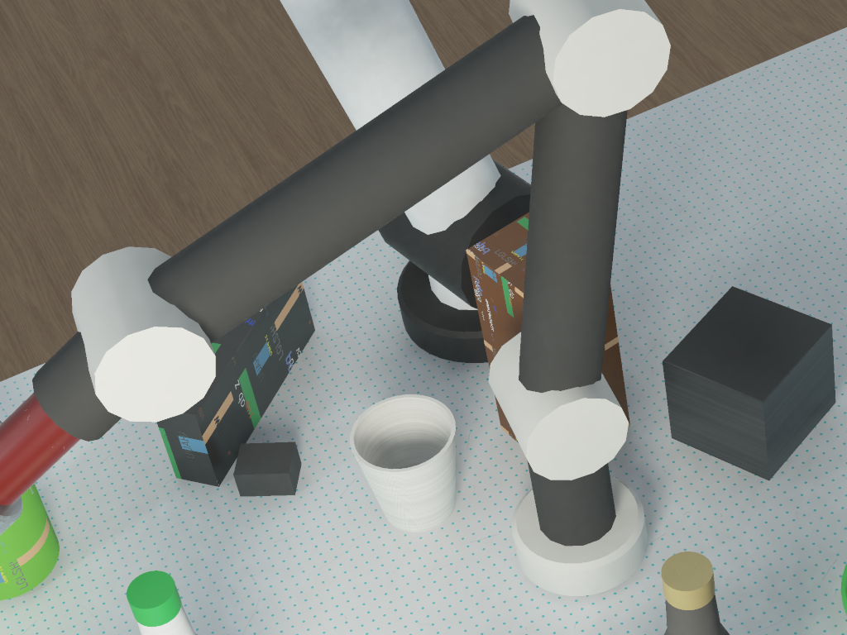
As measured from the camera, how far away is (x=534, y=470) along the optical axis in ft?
4.75

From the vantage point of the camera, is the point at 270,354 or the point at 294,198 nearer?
the point at 294,198

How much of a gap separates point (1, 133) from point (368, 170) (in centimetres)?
243.0

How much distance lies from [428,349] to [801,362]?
326mm

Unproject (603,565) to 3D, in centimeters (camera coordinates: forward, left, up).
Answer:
(151.8, -12.7, -17.5)

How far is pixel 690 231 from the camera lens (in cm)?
181.1

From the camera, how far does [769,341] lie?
1581 mm

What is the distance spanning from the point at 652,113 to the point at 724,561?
0.53 meters

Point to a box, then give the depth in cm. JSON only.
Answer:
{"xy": [750, 382], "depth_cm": 155.3}

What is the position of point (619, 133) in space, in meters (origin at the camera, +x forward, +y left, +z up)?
(1.311, -0.119, 0.112)

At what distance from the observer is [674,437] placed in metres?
1.64

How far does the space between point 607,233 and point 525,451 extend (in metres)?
0.17

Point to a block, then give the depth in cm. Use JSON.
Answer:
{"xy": [267, 469], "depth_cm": 165.1}

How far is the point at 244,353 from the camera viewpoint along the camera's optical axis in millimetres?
1684

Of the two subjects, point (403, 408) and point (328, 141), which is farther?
point (328, 141)

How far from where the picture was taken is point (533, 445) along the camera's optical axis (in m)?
1.43

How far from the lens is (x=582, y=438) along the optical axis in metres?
1.44

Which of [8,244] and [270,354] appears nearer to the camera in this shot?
[270,354]

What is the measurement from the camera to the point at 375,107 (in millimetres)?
1558
